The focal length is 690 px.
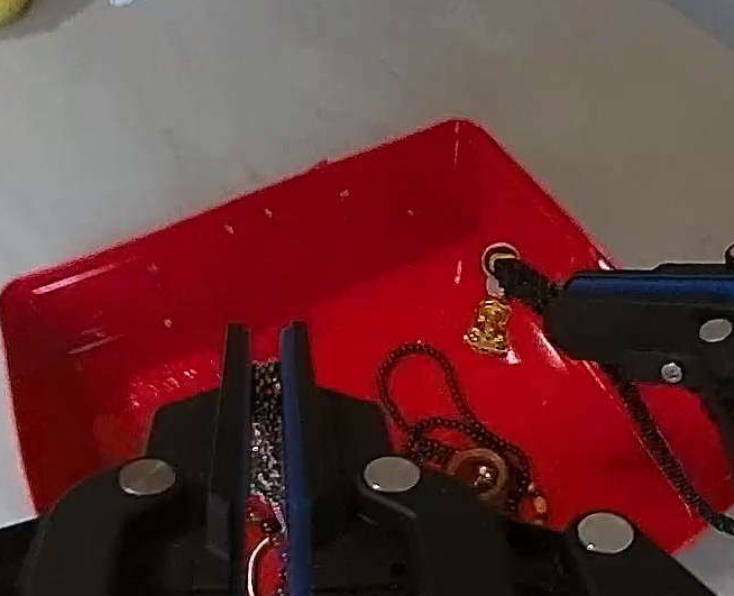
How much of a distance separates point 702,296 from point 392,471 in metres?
0.091

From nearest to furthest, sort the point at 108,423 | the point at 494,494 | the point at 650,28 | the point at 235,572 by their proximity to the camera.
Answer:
the point at 235,572 < the point at 494,494 < the point at 108,423 < the point at 650,28

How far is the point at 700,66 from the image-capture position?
1.621ft

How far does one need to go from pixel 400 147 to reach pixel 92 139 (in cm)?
23.1

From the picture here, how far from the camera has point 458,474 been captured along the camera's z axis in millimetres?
296

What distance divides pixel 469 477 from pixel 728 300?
0.180 m

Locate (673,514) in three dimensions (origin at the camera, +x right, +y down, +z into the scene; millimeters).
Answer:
(144, 106, 291)

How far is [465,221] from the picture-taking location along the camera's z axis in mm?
389

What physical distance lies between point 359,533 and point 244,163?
0.370 meters

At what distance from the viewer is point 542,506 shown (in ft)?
0.959

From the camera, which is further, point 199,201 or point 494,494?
point 199,201

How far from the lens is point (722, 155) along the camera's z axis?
43.0 centimetres

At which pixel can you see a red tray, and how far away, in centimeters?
(153, 299), 33.3 centimeters

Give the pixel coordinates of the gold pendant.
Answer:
(489, 327)

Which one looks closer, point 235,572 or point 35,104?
point 235,572

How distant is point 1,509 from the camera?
0.933 feet

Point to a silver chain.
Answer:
(265,416)

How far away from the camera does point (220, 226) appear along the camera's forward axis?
321mm

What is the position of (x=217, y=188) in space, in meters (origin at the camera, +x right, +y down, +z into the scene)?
(-0.092, -0.067, 0.412)

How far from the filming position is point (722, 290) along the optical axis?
0.141 metres

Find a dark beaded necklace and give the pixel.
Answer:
(473, 461)
